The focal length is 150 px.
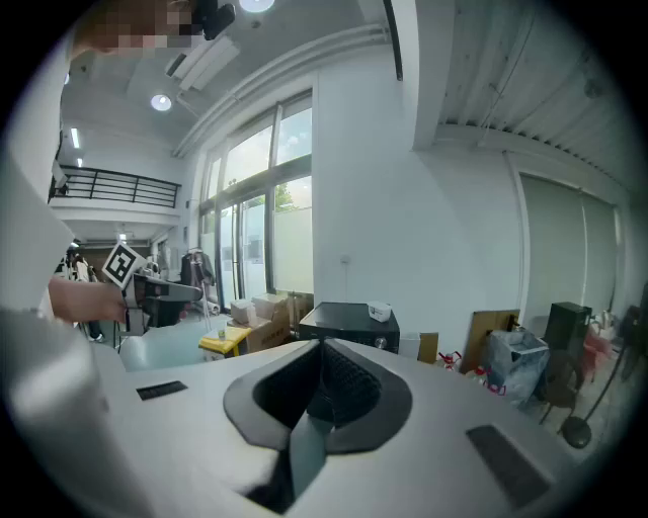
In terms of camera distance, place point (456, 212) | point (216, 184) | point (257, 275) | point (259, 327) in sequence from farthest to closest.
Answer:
point (216, 184)
point (257, 275)
point (259, 327)
point (456, 212)

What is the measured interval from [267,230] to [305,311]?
145.1 cm

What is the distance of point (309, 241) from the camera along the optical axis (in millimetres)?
2140

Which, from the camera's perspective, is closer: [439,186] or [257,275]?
[439,186]

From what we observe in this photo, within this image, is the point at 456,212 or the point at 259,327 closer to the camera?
the point at 456,212

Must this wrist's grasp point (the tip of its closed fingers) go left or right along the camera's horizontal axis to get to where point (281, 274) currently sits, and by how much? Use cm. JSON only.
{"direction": "left", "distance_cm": 68.0}

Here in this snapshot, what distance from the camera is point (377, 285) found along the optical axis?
4.948 ft

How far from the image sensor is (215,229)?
9.815 ft

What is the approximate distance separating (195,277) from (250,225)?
1635 millimetres

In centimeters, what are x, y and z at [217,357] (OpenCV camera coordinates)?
(-91.6, 81.6, 100.4)

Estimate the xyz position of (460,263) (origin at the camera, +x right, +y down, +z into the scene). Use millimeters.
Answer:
(1300, 18, 1182)

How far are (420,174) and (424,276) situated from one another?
3.405ft

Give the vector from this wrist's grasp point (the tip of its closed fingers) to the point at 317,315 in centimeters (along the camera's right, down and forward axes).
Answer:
(-4.7, 32.7, 93.7)

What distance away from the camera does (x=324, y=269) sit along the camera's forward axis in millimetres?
1722

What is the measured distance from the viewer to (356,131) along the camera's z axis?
1.479 m

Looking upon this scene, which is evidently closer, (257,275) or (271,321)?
(271,321)

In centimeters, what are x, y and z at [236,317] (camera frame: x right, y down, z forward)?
(-110.1, 69.1, 167.6)

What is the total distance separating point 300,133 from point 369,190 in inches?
72.95

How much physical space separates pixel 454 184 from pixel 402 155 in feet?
2.019

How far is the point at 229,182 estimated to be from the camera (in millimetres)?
2757

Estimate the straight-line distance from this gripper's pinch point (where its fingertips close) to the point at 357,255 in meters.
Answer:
1.514

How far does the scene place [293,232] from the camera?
2.255m

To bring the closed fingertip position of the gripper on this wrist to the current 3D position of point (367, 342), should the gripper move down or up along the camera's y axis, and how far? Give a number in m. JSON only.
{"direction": "down", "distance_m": 0.392}

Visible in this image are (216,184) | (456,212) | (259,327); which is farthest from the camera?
(216,184)

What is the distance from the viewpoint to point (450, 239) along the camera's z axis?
1214mm

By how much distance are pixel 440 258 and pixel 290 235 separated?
1977mm

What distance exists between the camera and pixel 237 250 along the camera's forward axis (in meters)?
2.742
